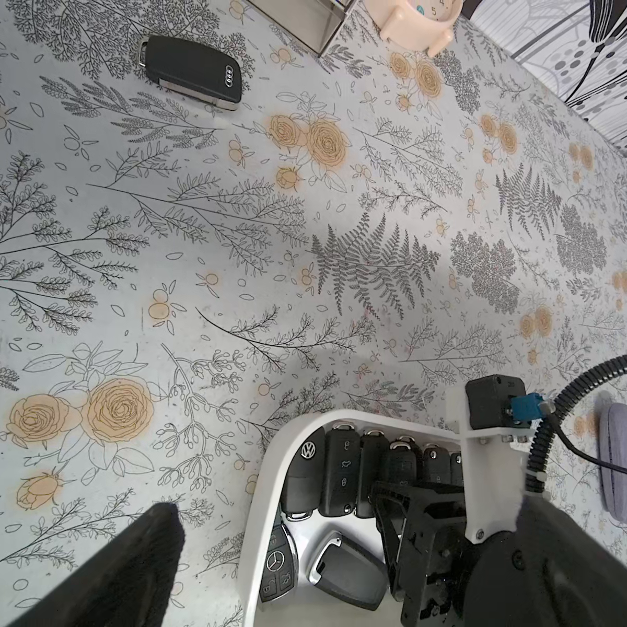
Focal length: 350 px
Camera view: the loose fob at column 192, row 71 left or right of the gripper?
left
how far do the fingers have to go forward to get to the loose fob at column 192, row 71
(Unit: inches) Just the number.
9.5
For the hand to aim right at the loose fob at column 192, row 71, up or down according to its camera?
up
